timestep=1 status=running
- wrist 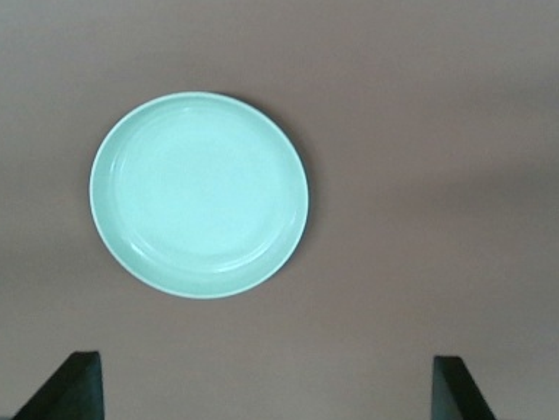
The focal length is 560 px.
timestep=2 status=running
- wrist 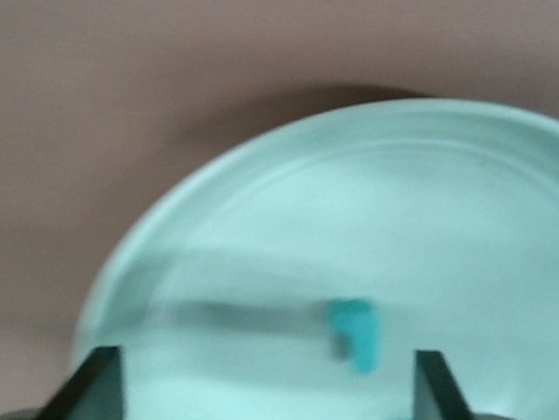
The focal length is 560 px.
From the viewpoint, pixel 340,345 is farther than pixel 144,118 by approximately 2.9 cm.
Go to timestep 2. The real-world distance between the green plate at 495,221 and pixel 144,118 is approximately 11.4 cm.
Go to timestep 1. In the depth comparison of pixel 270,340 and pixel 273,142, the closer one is pixel 273,142.
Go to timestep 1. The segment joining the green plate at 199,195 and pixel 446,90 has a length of 24.9 cm.
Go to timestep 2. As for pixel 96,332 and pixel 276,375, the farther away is pixel 276,375.
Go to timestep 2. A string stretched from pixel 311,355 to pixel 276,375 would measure 1.5 cm.
